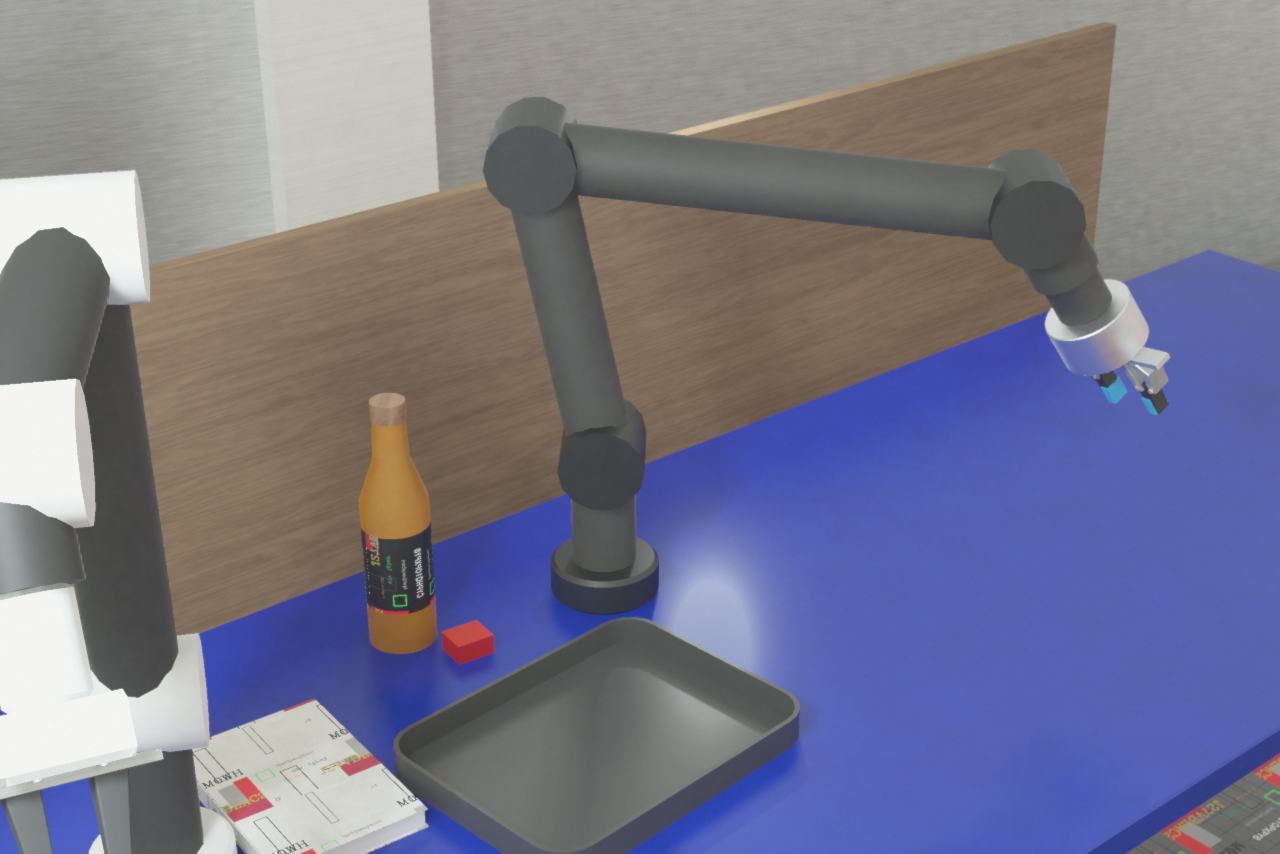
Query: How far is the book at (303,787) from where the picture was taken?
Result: 1.48 metres
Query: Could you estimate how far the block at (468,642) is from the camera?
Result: 1.66 metres
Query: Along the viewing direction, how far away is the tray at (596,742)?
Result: 1.55 metres
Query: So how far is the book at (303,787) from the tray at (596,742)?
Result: 0.24 metres
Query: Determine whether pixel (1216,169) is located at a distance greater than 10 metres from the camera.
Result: no
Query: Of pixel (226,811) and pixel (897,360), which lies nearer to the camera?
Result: pixel (226,811)
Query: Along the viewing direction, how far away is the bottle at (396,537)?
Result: 1.63 metres
